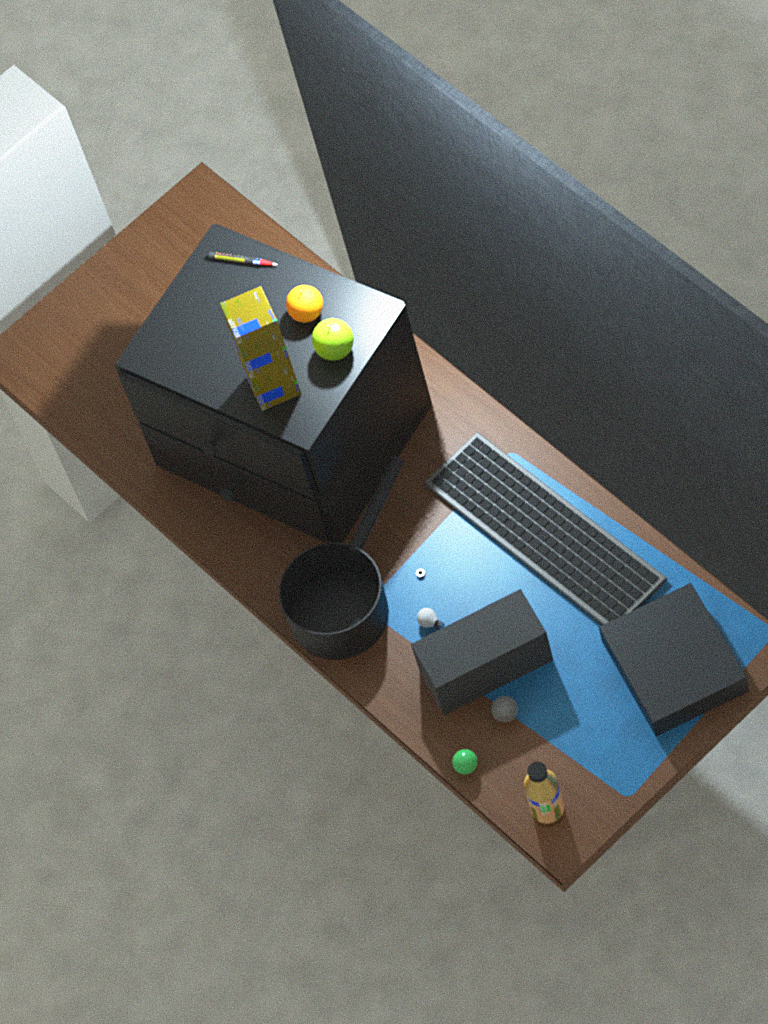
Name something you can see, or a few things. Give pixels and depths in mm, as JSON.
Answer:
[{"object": "marker", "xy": [238, 259], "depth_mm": 5527}, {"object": "keyboard", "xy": [544, 531], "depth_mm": 5535}]

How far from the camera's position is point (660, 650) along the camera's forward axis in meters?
5.354

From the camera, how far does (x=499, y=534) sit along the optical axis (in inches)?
218.32

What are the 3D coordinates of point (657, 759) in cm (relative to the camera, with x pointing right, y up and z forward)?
(43.3, -39.2, 531.8)

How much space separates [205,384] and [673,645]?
0.862 m

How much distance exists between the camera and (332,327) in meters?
5.370

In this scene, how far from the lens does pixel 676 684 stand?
5.320m

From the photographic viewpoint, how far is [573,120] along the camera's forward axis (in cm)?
709.6

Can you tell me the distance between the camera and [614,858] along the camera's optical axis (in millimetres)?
6246

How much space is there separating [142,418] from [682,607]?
0.951 meters

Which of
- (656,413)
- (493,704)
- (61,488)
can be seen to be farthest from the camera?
(61,488)

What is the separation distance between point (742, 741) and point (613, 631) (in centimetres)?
101.7

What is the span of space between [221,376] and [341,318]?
21.7 cm

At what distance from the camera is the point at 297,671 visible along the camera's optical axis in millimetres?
6546

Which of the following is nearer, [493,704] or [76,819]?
[493,704]

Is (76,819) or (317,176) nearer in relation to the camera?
(76,819)

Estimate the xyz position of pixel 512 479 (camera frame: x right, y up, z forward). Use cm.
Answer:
(21.4, 5.4, 559.4)

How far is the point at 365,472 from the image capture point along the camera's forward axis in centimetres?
557.3
